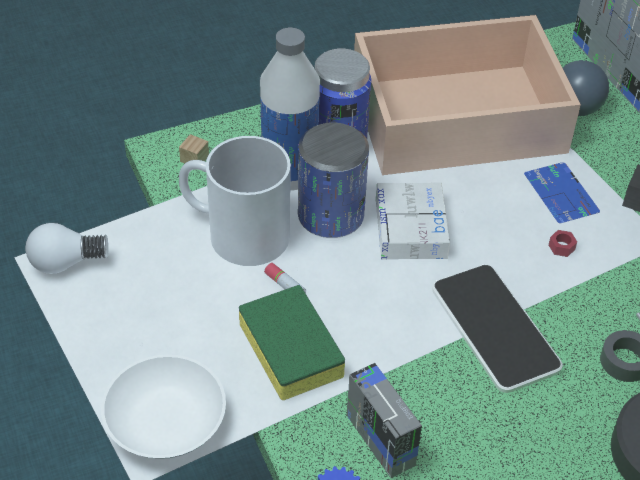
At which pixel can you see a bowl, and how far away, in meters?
(163,406), 1.152 meters

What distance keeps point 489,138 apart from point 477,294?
21.0 cm

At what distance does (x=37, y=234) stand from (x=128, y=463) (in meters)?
0.27

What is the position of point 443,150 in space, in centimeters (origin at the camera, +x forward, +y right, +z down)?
(136.6, 14.1, -10.2)

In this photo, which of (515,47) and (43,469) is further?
(43,469)

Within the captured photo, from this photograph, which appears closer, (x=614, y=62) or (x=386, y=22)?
(x=614, y=62)

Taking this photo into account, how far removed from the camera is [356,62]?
1.32 metres

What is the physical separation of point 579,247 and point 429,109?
0.27 m

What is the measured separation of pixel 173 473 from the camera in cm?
197.9

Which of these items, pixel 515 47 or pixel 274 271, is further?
pixel 515 47

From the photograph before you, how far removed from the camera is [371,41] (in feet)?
4.70

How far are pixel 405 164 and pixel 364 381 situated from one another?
35.3 centimetres

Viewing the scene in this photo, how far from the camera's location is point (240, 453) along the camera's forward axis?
2007 mm

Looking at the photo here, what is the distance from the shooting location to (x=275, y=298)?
3.975ft

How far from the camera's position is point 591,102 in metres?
1.41

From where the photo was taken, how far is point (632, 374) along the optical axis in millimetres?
1180

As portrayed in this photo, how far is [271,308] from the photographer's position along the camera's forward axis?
3.946 feet

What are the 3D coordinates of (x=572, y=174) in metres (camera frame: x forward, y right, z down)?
(1.384, 0.292, -0.076)

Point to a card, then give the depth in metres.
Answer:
(561, 192), 1.364 metres
